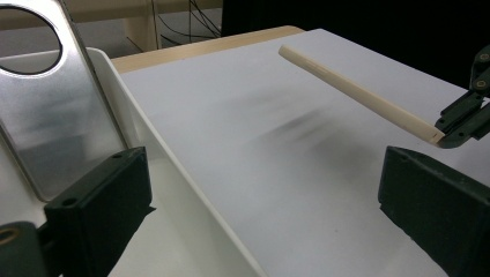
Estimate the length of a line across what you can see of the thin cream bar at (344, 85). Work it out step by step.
True span: about 16.3 cm
Endpoints: (279, 48), (439, 139)
Span in pixels = sqrt((439 - 279)^2 + (139 - 48)^2) = 184 px
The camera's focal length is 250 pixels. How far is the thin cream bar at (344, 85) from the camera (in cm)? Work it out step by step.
Depth = focal length * true span / span in pixels = 250 * 16.3 / 184 = 22.1 cm
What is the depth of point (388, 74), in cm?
47.9
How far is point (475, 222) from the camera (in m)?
0.060
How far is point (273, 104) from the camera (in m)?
0.364
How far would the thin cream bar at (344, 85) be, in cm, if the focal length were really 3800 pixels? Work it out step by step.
Depth = focal length * true span / span in pixels = 3800 * 16.3 / 184 = 336.6 cm
